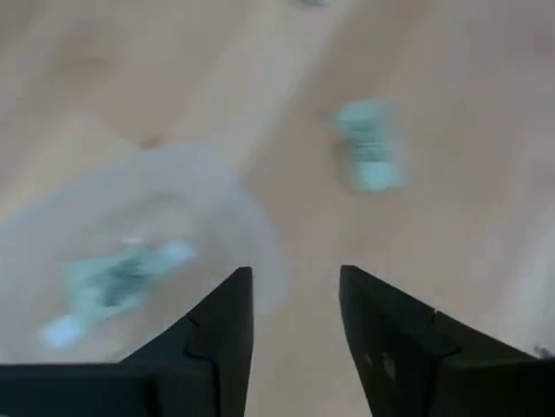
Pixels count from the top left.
Q: Farther one, the tub near column 137, row 250 or the loose sachet near column 367, row 146?
A: the loose sachet
Q: In the real world, how long is the loose sachet near column 367, row 146?
A: about 6.2 centimetres
